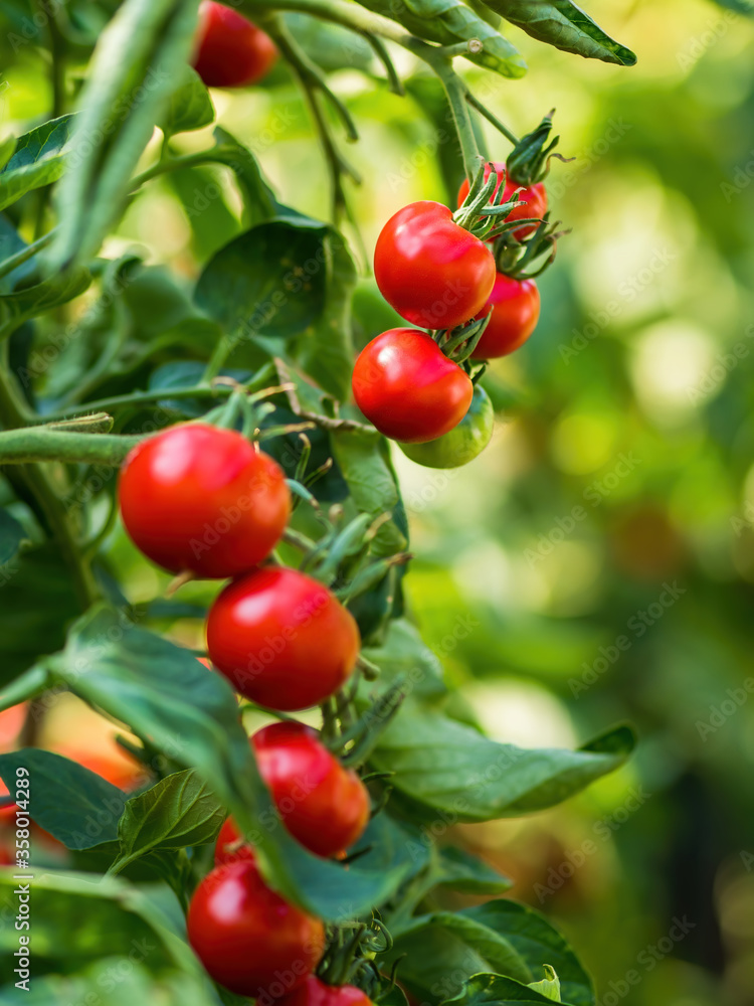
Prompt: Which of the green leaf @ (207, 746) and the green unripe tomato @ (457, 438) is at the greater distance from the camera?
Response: green unripe tomato

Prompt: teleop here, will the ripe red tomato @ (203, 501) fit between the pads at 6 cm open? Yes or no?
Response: Yes.

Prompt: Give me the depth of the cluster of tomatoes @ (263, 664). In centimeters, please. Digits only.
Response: 29.9

